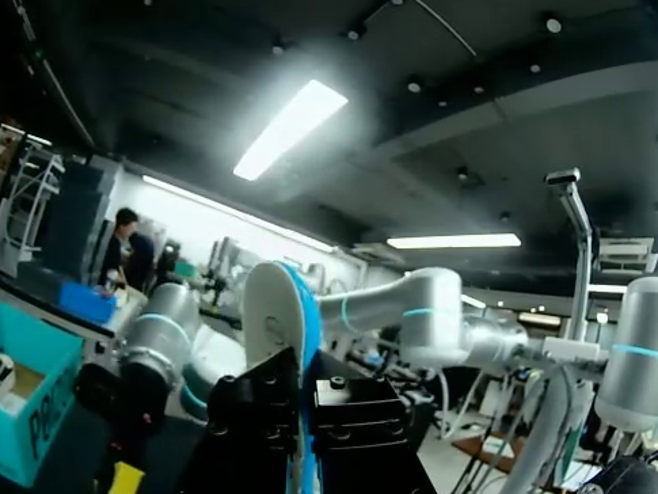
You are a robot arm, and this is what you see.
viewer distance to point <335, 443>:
0.2 ft
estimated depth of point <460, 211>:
11.5 ft
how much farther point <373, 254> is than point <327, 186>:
4.2 ft
